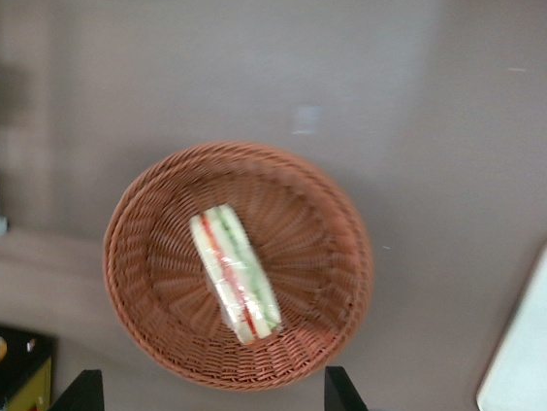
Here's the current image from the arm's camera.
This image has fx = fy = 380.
Point the gripper at the basket seen at (302, 222): going by the camera picture, up or down?
Answer: up
Estimate the left/right move needed to align the gripper with the basket seen at (302, 222).
Answer: right: 8.5 centimeters
What is the projected distance from the fingertips to the basket seen at (302, 222) along the approach direction?
Answer: 27.4 centimeters
